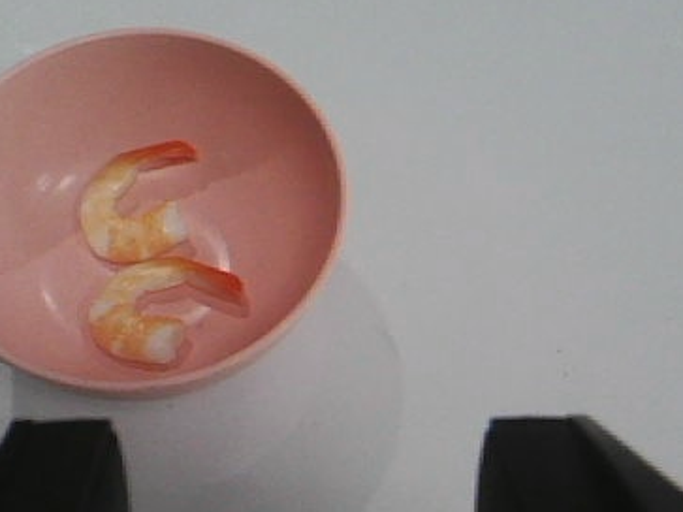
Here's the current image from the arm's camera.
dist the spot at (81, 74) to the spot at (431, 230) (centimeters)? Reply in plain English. Best guess: 14.4 centimetres.
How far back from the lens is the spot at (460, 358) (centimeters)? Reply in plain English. It's roughly 33.8 centimetres from the lens.
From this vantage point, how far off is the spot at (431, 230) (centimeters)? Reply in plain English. Around 36.2 centimetres.
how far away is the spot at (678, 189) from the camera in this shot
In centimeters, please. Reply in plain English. It's roughly 37.9 centimetres from the lens.
